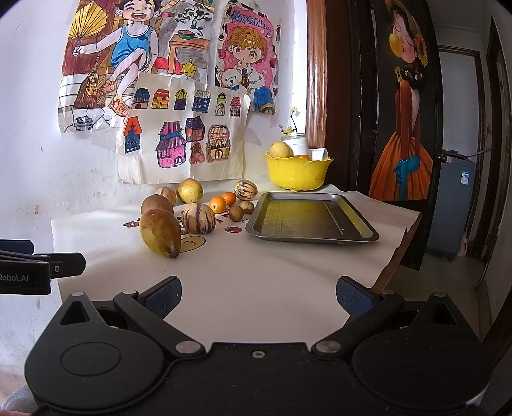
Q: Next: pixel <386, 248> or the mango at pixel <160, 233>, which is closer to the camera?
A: mango at pixel <160, 233>
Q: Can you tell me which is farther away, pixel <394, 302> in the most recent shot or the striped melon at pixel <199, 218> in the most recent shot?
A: striped melon at pixel <199, 218> in the most recent shot
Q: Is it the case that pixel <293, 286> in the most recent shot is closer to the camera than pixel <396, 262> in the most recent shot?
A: Yes.
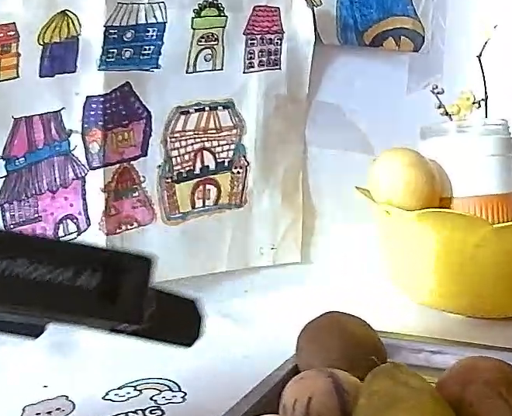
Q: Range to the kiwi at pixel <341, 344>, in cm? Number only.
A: 33.5
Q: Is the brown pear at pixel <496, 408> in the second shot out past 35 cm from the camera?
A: No.
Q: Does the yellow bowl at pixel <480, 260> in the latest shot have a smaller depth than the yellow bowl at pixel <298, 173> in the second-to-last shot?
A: Yes.
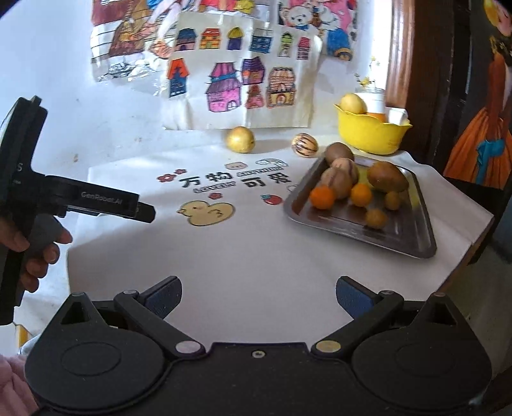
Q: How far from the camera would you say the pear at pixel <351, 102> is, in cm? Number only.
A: 46.2
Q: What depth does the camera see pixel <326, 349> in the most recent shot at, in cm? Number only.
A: 5.4
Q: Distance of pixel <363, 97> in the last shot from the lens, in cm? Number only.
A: 47.1
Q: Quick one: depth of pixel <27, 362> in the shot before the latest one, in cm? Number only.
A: 42.5
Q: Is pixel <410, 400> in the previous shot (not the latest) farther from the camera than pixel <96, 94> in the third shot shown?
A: No.
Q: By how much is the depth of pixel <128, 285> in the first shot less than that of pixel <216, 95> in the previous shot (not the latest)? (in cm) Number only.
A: 28.7
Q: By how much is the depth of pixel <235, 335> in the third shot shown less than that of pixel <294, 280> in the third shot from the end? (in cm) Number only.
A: 8.0
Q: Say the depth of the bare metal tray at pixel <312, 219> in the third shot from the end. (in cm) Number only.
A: 44.3
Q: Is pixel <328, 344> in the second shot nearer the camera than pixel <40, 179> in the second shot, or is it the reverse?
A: pixel <328, 344> in the second shot
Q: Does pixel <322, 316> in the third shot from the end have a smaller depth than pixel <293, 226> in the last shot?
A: Yes.
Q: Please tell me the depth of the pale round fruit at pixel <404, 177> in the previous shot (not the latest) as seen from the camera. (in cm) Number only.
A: 43.5
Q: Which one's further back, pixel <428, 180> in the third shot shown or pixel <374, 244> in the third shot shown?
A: pixel <428, 180> in the third shot shown
